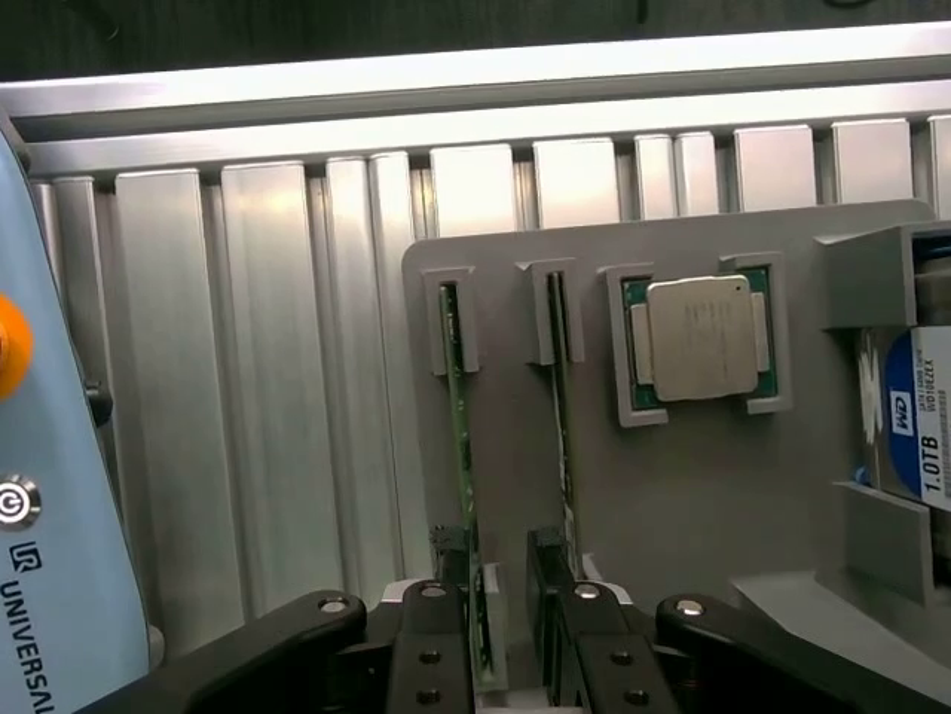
the square silver processor chip physical width: 1.5 inches
estimated depth of the square silver processor chip: 8.2 inches
